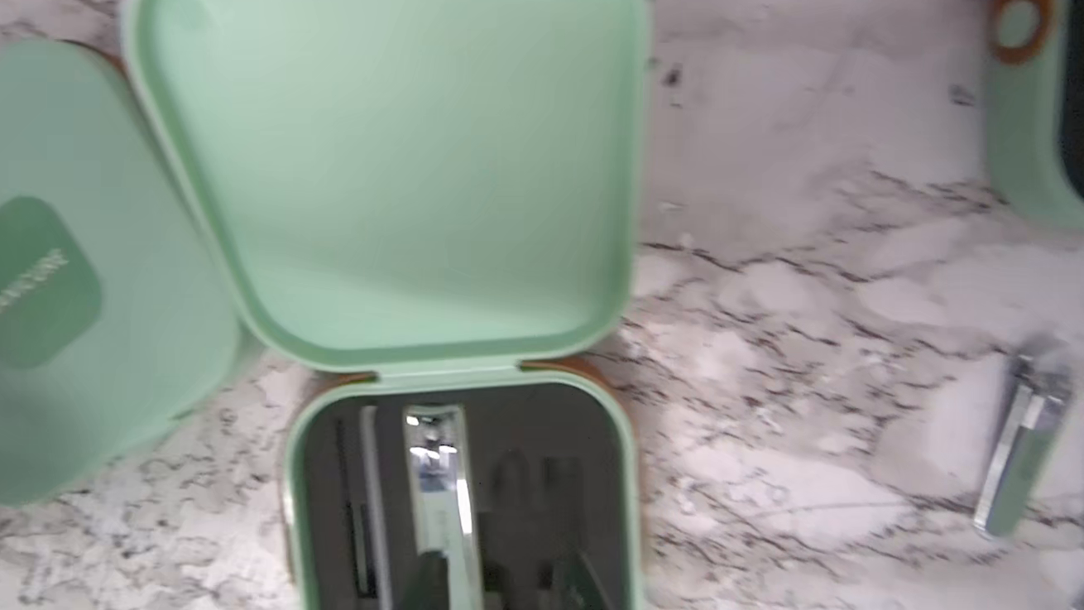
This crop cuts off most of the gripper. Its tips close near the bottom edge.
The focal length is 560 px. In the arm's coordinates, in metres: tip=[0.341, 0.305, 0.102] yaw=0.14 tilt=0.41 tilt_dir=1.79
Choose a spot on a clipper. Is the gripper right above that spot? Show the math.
Clipper: at (438, 477)
Where the gripper would land: (516, 437)
Offset right in the picture: about -0.024 m
Offset up in the picture: about -0.012 m
Picture right, in the arm's axes = (cos(yaw), sin(yaw)) = (cos(0.14), sin(0.14)) = (0.990, 0.140)
Picture up, in the arm's axes = (-sin(yaw), cos(yaw)) = (-0.140, 0.990)
Move = offset right * picture right + offset up * picture up = -0.024 * (0.990, 0.140) + (-0.012) * (-0.140, 0.990) = (-0.022, -0.015) m
Target = tip + move = (0.341, 0.305) + (-0.022, -0.015) = (0.319, 0.290) m
Distance to move = sqrt((-0.022)^2 + (-0.015)^2) = 0.027 m
Lined up (within 0.02 m)? 0.027 >= 0.02, so no
